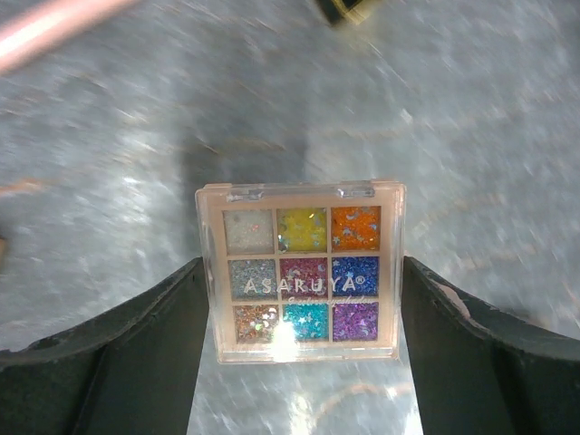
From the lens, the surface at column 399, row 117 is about 201 mm away.
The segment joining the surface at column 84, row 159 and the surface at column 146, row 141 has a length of 28 mm.
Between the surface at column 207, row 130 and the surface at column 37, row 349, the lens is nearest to the surface at column 37, row 349.
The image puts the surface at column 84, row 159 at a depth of 181 mm.
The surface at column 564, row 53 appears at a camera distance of 208 mm.
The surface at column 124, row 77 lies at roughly 175 mm from the camera.
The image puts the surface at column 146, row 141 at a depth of 184 mm.
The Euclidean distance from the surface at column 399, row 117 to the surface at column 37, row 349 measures 181 mm.
